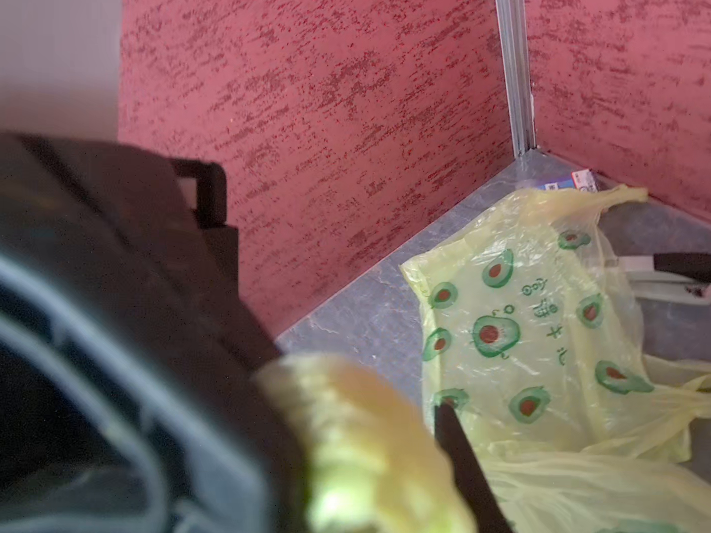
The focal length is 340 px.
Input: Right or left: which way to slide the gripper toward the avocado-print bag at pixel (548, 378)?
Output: right
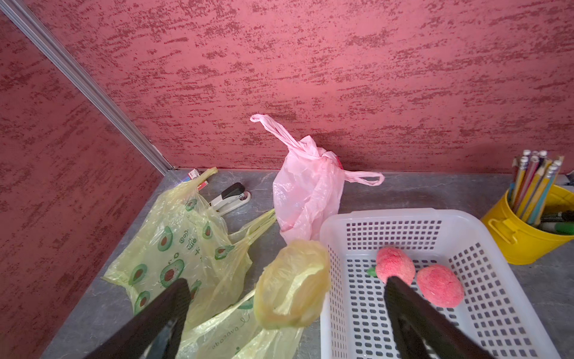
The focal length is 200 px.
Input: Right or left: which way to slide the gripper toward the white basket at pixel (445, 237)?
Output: right
